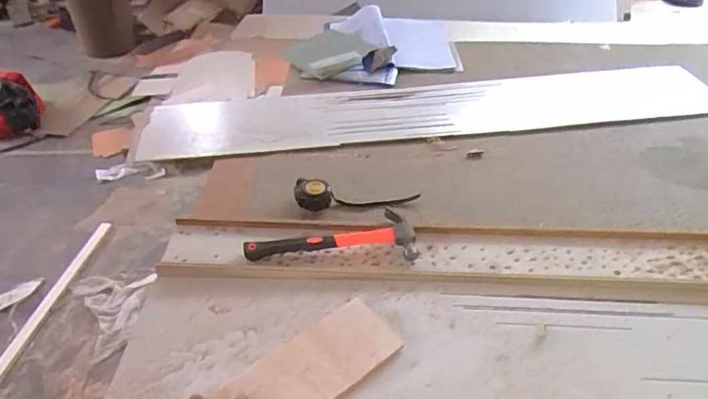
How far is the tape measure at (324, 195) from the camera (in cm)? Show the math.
Opposite edges: (293, 187), (419, 197)
True size across the view ≈ 22.3 cm
Size in pixels = √((419 - 293)² + (197 - 187)²) = 126 px
Focal length ≈ 530 px
Distance from the camera = focal length · true size / size in pixels = 530 · 22.3 / 126 = 93.8 cm
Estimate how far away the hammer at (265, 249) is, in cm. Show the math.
Opposite edges: (243, 243), (416, 242)
True size across the view ≈ 28.0 cm
Size in pixels = √((416 - 243)² + (243 - 242)²) = 173 px
Distance from the camera = focal length · true size / size in pixels = 530 · 28.0 / 173 = 85.8 cm
